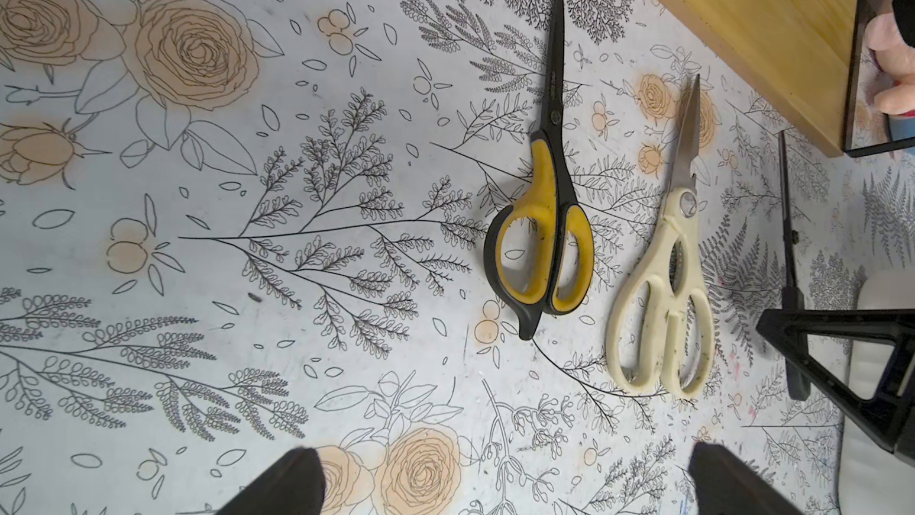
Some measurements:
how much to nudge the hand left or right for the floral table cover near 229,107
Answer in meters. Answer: It comes to 0.099 m to the left.
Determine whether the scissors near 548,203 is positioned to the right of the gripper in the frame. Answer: yes
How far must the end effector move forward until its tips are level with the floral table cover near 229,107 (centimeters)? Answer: Estimated 8.9 cm.
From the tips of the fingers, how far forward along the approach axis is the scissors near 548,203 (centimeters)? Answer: It's 12.2 cm.
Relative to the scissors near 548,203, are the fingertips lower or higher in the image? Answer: The fingertips are lower in the image.
